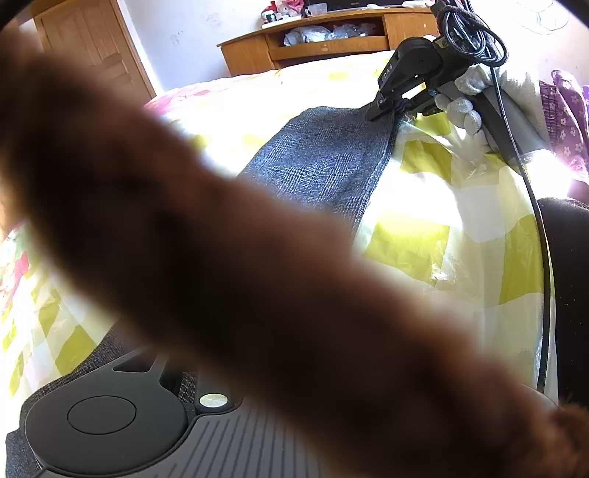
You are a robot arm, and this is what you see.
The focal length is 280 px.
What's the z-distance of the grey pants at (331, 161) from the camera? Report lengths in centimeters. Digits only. 26.5
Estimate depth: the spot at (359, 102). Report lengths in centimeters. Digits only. 37.0
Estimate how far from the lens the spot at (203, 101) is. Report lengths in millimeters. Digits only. 628
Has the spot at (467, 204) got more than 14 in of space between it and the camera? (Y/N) N.
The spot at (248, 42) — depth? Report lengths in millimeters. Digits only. 1161
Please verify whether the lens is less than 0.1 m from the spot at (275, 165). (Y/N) N.
